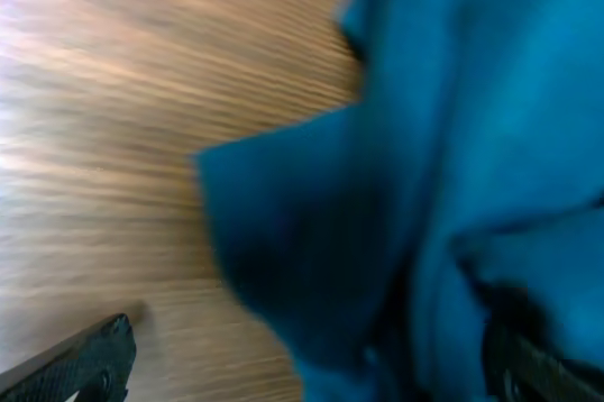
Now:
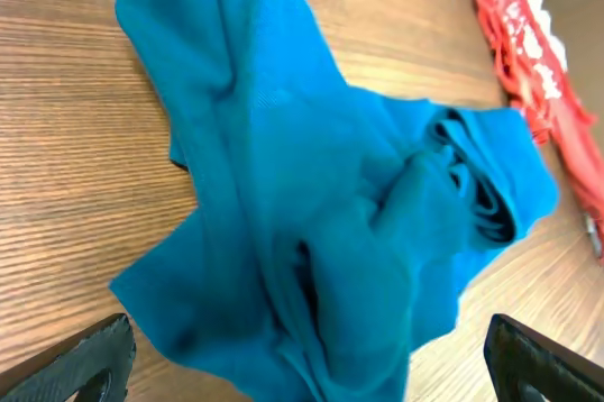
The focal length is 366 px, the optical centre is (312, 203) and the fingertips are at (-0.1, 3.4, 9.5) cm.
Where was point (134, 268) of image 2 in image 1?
[230, 148]
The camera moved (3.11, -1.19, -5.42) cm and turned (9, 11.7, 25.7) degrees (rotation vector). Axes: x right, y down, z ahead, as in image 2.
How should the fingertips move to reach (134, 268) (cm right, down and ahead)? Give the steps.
Same point in image 1: (230, 148)
Lens distortion: small, but the point shifts too little to triangulate reliably
Estimated depth ≈ 15.8 cm
Right of the camera = (x − centre x) × depth ÷ focal length = (134 − 312) × 15.8 ÷ 366 = -7.7 cm
Down from the camera = (y − centre y) × depth ÷ focal length = (268 − 203) × 15.8 ÷ 366 = 2.8 cm
From the fingertips = (right, down, depth) − fingertips = (-7.7, 2.8, 15.8) − (-0.1, 3.4, 9.5) = (-7.6, -0.6, 6.3) cm
If I closed now, would that point be between the fingertips? no
